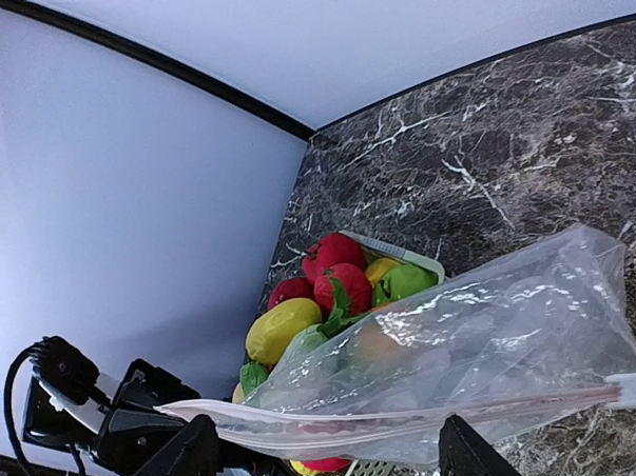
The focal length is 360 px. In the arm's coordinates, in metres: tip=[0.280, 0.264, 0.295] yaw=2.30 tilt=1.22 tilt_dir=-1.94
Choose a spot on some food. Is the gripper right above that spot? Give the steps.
Food: pixel (275, 329)
Where the gripper would land: (579, 414)
Error right in the image ≈ -0.234 m
Error up in the image ≈ 0.121 m
Image right, in the arm's axes = (cos(yaw), sin(yaw)) = (cos(2.30), sin(2.30)) = (-0.666, 0.746)
Image up, in the arm's axes = (-sin(yaw), cos(yaw)) = (-0.746, -0.666)
Move = error right * image right + error up * image up = -0.234 * (-0.666, 0.746) + 0.121 * (-0.746, -0.666) = (0.066, -0.255) m
Target = tip + move = (0.280, 0.264) + (0.066, -0.255) = (0.346, 0.009) m
Distance to move = sqrt(0.066^2 + (-0.255)^2) = 0.263 m
Lined up (within 0.02 m)? 0.263 >= 0.02, so no
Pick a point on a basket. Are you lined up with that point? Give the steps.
Basket: pixel (364, 474)
Where the gripper would land: (579, 414)
Error right in the image ≈ -0.230 m
Error up in the image ≈ -0.036 m
Image right, in the arm's axes = (cos(yaw), sin(yaw)) = (cos(2.30), sin(2.30)) = (-0.666, 0.746)
Image up, in the arm's axes = (-sin(yaw), cos(yaw)) = (-0.746, -0.666)
Move = error right * image right + error up * image up = -0.230 * (-0.666, 0.746) + (-0.036) * (-0.746, -0.666) = (0.180, -0.148) m
Target = tip + move = (0.280, 0.264) + (0.180, -0.148) = (0.460, 0.116) m
Distance to move = sqrt(0.180^2 + (-0.148)^2) = 0.233 m
Lined up (within 0.02 m)? 0.233 >= 0.02, so no
